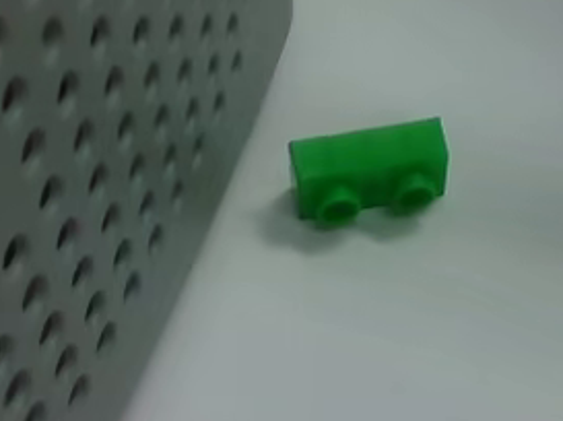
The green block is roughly 0.6 in across.
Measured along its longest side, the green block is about 1.2 in.
